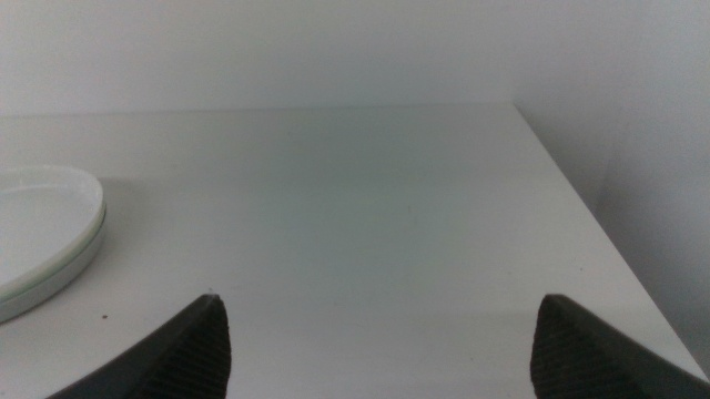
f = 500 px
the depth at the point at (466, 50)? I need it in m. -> 0.594 metres.
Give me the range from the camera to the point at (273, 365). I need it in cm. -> 29.9 centimetres.
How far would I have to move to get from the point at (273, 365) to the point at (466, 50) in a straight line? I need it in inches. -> 17.5 inches.
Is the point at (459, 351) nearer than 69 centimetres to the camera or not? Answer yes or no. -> Yes.
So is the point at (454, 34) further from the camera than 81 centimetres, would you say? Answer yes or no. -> No.
